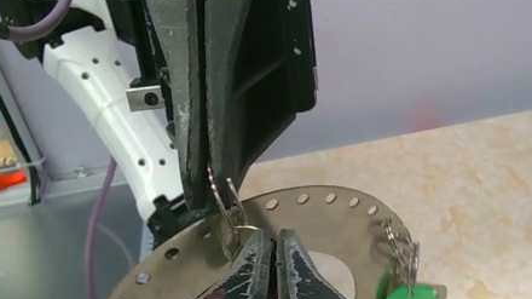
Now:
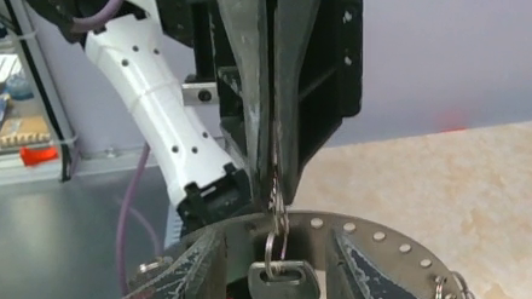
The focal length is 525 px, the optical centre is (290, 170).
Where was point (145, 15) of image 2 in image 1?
[103, 24]
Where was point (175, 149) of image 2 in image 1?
[142, 162]
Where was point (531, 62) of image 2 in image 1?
[500, 57]
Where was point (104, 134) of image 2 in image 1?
[73, 154]
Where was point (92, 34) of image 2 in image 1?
[49, 48]
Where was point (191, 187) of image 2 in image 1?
[160, 200]
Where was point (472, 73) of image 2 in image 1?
[442, 71]
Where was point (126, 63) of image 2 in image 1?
[86, 76]
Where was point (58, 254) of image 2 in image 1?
[29, 280]
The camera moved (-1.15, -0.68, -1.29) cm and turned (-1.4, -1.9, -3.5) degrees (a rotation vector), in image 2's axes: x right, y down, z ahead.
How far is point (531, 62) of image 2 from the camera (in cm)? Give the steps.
Same point in image 1: (500, 57)
Lens distortion: small
Without the rotation = (500, 57) rotated by (1.4, 1.9, 3.5) degrees = (529, 56)
Disparity in y = 56 - 62 = -6 px, too small to triangulate
Depth ≈ 83.6 cm
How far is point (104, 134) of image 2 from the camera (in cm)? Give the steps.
Same point in image 1: (73, 154)
Lens distortion: small
Without the rotation = (73, 154) rotated by (1.4, 1.9, 3.5) degrees = (95, 129)
Disparity in x = 95 - 104 = -9 px, too small to triangulate
Depth ≈ 83.1 cm
